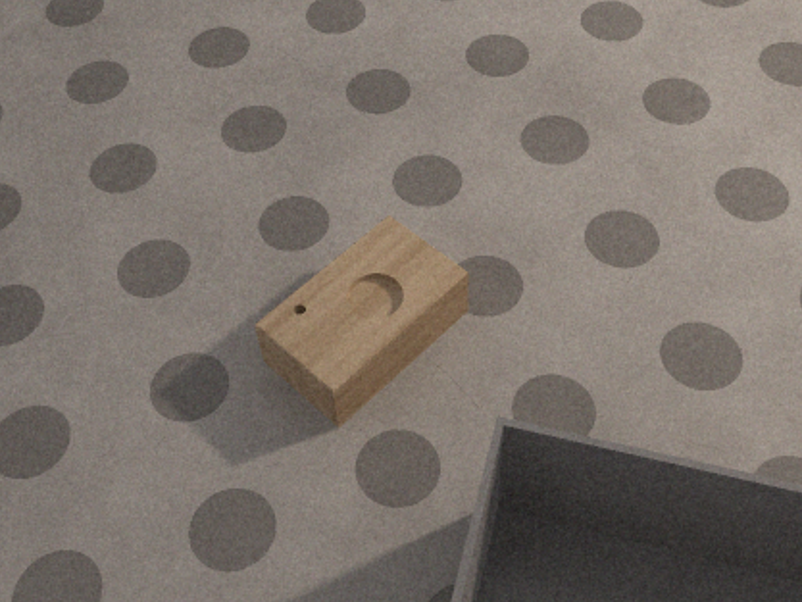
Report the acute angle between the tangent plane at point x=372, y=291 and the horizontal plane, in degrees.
1°.
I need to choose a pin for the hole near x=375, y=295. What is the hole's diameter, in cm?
2.0 centimeters.
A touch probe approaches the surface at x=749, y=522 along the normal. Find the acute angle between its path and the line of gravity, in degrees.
90°.
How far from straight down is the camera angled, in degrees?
35°.
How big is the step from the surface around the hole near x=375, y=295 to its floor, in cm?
0.3 centimeters.
